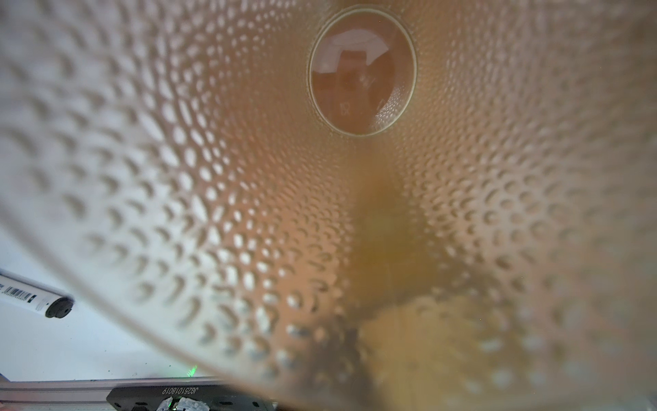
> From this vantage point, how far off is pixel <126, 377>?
About 27.1 centimeters
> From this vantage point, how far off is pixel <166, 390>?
About 26.5 centimeters
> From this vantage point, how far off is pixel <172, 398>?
About 26.0 centimeters
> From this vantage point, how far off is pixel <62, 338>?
About 24.3 centimeters
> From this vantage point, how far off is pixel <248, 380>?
About 6.4 centimeters
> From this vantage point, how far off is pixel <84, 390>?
About 29.0 centimeters
